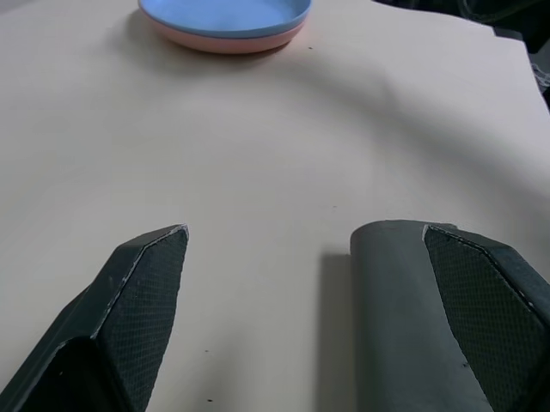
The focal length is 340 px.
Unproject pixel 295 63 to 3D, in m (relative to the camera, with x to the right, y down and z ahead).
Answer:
(0.021, -0.153, 0.361)

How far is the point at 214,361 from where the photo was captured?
0.521 feet

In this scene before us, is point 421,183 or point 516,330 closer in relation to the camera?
point 516,330

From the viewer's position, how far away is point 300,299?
188mm

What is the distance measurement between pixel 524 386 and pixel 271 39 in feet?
1.148

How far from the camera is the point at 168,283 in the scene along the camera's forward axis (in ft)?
0.275

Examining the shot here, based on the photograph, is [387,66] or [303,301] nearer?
[303,301]

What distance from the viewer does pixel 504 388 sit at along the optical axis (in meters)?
0.065

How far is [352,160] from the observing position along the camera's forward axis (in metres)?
0.270

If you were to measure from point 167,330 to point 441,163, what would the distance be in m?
0.260

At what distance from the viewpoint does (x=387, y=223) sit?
0.186 meters

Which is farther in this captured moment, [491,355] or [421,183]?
[421,183]

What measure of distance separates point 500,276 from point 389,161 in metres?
0.216

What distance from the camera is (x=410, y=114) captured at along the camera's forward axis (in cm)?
31.8

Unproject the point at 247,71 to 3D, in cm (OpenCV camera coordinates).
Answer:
(-2.8, -13.8, 34.4)

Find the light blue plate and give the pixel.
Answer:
(225, 13)

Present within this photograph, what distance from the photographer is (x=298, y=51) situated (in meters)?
0.380
